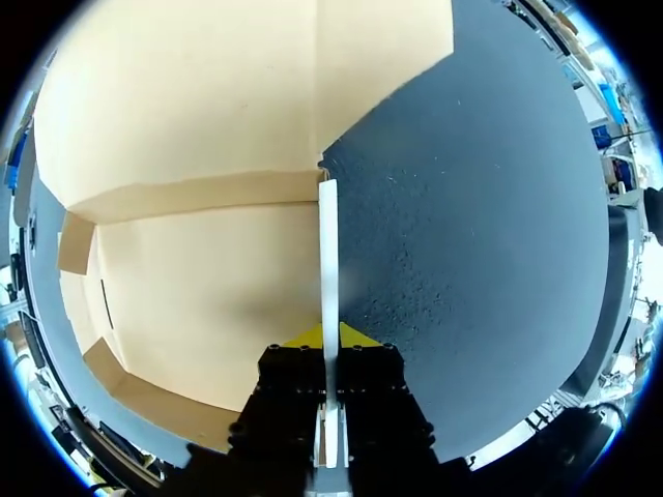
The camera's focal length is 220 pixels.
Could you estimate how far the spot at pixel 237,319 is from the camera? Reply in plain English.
It's roughly 11.0 centimeters from the lens.

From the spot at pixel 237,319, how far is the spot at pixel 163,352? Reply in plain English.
Estimated: 8.1 centimeters.

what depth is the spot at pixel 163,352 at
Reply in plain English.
It's 11.1 centimeters away.

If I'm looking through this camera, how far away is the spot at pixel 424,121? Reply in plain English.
10.6 centimeters or so.

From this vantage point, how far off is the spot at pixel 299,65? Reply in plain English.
The depth is 9.8 centimeters.

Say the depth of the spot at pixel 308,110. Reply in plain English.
About 10.1 centimeters from the camera.

